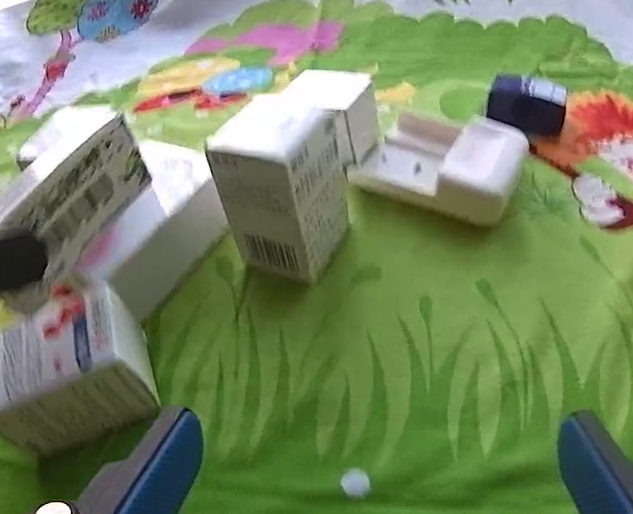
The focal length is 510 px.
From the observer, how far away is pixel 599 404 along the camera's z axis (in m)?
0.17

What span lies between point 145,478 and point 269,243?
143 mm

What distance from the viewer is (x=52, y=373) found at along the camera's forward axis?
17.1 cm

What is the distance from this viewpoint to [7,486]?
0.18m

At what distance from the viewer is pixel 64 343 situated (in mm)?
179

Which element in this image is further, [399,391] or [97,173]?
[399,391]

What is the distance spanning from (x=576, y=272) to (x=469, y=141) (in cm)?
8.6

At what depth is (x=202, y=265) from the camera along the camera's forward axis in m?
0.25

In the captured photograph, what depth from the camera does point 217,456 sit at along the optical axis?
0.597 feet

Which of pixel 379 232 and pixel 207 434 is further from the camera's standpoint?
pixel 379 232

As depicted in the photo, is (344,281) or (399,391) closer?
(399,391)

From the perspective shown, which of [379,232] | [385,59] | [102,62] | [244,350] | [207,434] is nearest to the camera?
[207,434]

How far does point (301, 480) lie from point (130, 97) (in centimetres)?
34.0

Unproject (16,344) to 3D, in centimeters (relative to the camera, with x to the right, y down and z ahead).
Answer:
(-12.4, 3.4, 18.2)

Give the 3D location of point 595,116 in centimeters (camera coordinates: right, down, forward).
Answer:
(18.2, -9.6, 29.5)

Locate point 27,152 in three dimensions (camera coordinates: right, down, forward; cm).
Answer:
(-13.9, -5.0, 21.3)

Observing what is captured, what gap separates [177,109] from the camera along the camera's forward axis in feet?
1.19

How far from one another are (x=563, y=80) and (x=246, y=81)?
23.6 cm

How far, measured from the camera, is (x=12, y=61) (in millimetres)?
465

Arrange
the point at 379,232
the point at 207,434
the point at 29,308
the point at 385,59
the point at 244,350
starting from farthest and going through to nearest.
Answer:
the point at 385,59
the point at 379,232
the point at 244,350
the point at 207,434
the point at 29,308

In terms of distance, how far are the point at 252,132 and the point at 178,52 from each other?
30.0cm

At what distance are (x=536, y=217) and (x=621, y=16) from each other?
0.28 m

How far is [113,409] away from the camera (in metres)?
0.19
